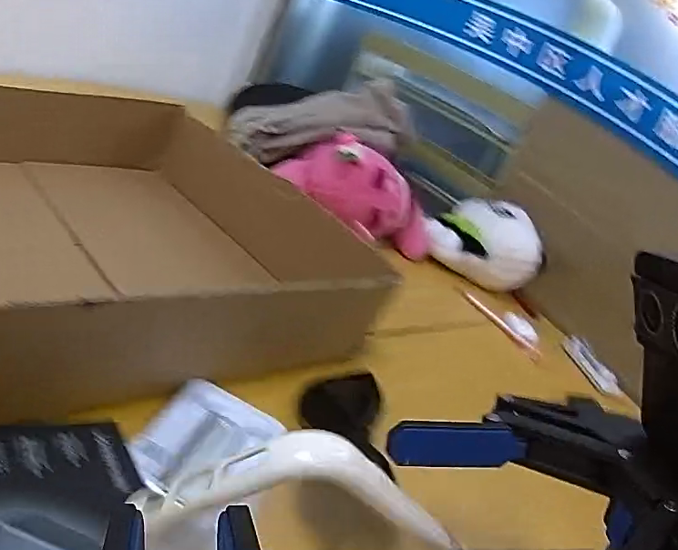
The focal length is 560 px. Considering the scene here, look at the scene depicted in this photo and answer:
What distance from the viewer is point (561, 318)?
88.2 centimetres

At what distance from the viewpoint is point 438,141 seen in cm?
104.0

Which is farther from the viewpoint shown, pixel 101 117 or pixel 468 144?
pixel 468 144

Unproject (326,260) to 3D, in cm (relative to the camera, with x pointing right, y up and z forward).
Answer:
(-1.0, 1.1, 46.0)

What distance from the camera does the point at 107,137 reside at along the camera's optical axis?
52.6 cm

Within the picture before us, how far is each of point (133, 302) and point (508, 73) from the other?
0.91 meters

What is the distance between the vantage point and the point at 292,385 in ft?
1.19

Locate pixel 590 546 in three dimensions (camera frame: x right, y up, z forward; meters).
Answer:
(0.218, -0.199, 0.384)

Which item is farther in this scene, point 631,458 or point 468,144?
point 468,144

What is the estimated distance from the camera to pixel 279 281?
19.35 inches

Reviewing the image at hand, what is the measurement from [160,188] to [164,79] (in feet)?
2.06

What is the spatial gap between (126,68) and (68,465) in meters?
1.01

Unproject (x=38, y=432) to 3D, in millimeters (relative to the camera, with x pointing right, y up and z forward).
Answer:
(-109, -57, 177)

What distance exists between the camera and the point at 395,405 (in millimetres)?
411

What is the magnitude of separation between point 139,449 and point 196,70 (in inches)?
41.20

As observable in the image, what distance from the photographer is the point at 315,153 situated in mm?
792

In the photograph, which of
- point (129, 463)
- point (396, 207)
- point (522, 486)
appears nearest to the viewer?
point (129, 463)

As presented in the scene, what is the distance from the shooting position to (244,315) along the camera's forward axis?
0.27m

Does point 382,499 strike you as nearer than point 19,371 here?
Yes

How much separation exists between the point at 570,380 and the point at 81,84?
36.85 inches

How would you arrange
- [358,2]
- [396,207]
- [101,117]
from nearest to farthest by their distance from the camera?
[101,117]
[396,207]
[358,2]

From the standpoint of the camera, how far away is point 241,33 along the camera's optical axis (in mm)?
1149

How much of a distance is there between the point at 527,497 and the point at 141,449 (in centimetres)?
30.2
